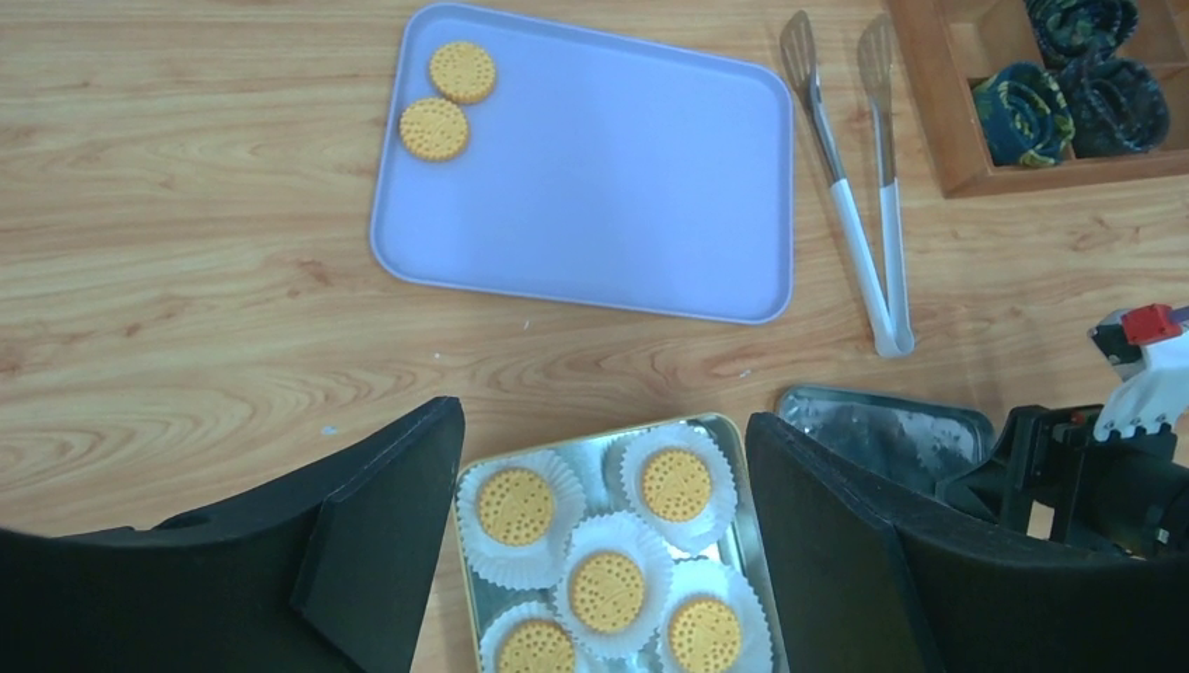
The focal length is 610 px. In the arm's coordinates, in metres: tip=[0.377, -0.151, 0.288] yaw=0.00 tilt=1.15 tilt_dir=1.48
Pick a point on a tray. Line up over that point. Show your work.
Tray: at (609, 202)
Going straight down, the gripper lands at: (532, 473)
Error right in the image ≈ 0.048 m
Error up in the image ≈ 0.200 m
Image right, in the arm's axes = (cos(yaw), sin(yaw)) = (cos(0.00), sin(0.00)) = (1.000, 0.000)
Image up, in the arm's axes = (-sin(yaw), cos(yaw)) = (0.000, 1.000)
Move = error right * image right + error up * image up = 0.048 * (1.000, 0.000) + 0.200 * (0.000, 1.000) = (0.048, 0.200) m
New position = tip + move = (0.377, -0.151) + (0.048, 0.200) = (0.425, 0.049) m
Distance to move = sqrt(0.048^2 + 0.200^2) = 0.206 m
Already lined up (within 0.02 m)? 0.206 >= 0.02, so no
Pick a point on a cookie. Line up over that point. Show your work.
Cookie: at (460, 62)
Going straight down, the gripper lands at: (532, 473)
Error right in the image ≈ -0.069 m
Error up in the image ≈ 0.295 m
Image right, in the arm's axes = (cos(yaw), sin(yaw)) = (cos(0.00), sin(0.00)) = (1.000, 0.000)
Image up, in the arm's axes = (-sin(yaw), cos(yaw)) = (0.000, 1.000)
Move = error right * image right + error up * image up = -0.069 * (1.000, 0.000) + 0.295 * (0.000, 1.000) = (-0.069, 0.295) m
New position = tip + move = (0.377, -0.151) + (-0.069, 0.295) = (0.308, 0.144) m
Distance to move = sqrt((-0.069)^2 + 0.295^2) = 0.303 m
Already lined up (within 0.02 m)? 0.303 >= 0.02, so no
